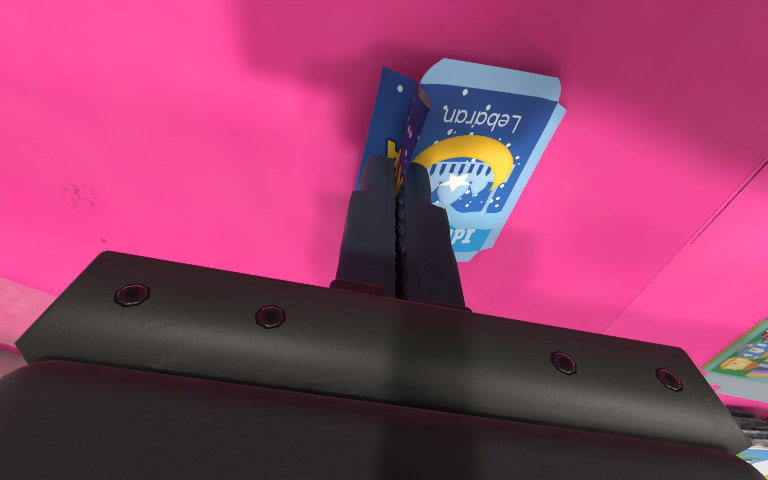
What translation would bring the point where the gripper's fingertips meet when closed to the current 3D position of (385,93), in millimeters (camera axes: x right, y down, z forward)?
(-3, -30, -13)

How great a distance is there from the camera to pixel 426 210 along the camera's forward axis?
0.118m

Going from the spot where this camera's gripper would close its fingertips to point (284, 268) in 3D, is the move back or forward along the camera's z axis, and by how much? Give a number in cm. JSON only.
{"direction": "forward", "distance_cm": 7.2}

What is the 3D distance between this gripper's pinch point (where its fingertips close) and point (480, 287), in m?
0.108

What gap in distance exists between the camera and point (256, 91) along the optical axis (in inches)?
6.28

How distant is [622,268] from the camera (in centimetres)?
21.5

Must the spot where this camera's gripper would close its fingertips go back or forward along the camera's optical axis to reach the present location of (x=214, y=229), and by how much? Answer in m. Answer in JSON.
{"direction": "forward", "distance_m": 0.055}

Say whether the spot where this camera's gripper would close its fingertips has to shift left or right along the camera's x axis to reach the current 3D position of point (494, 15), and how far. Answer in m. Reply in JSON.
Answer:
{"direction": "right", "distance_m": 0.038}

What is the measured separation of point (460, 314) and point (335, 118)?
123 millimetres

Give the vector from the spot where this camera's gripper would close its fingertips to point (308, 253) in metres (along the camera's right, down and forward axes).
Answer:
(-0.047, 0.031, 0.064)

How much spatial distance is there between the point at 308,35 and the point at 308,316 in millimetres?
126

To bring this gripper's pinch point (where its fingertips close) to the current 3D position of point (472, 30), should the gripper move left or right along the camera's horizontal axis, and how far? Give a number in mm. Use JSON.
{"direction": "right", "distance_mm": 30}

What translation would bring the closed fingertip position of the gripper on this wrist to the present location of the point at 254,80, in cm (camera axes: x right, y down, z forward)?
(-5.8, -4.3, 0.6)

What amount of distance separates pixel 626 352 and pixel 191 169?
0.188m

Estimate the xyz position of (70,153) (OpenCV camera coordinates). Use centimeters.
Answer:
(-15.0, -4.1, 18.0)

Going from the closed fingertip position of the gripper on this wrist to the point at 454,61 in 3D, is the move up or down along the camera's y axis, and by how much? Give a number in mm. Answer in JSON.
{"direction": "up", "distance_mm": 37}

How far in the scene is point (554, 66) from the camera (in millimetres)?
150

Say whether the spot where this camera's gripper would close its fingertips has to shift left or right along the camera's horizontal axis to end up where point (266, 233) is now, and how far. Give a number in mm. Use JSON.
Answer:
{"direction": "left", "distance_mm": 68}

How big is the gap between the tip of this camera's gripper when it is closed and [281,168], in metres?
0.062

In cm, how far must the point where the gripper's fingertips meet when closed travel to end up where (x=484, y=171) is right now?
4.6
